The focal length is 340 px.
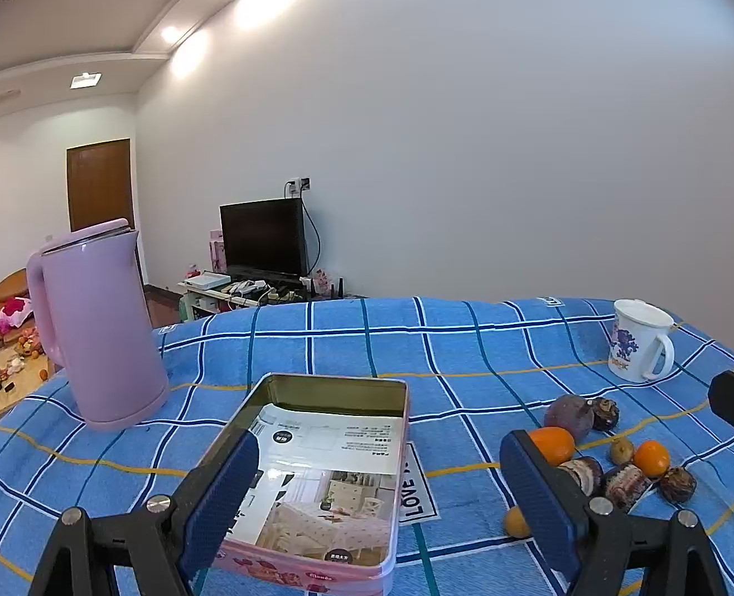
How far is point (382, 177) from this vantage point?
5.297ft

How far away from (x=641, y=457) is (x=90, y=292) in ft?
1.845

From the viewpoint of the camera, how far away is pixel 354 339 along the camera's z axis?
453mm

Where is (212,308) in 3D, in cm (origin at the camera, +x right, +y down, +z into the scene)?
(-105.6, 5.1, 218.7)

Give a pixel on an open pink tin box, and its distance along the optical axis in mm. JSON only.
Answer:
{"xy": [318, 480], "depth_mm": 254}

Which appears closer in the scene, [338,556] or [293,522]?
[338,556]

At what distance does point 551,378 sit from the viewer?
15.46 inches

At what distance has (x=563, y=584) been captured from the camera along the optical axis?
0.134m

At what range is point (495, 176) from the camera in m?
1.309

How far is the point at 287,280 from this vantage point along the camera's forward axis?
1.896 metres

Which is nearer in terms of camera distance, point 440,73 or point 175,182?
point 440,73

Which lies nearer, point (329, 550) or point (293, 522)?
point (329, 550)

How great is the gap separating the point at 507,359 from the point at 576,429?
188 mm

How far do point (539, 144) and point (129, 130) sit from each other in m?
4.510

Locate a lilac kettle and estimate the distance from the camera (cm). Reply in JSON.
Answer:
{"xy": [95, 324], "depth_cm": 28.1}

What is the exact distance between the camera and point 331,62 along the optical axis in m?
1.588

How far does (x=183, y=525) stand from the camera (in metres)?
0.059

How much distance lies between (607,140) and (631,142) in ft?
0.342

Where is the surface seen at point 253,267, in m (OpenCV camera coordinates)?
(-0.732, -0.209, 2.136)

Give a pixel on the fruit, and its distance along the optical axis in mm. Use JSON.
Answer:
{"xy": [614, 458], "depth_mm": 231}
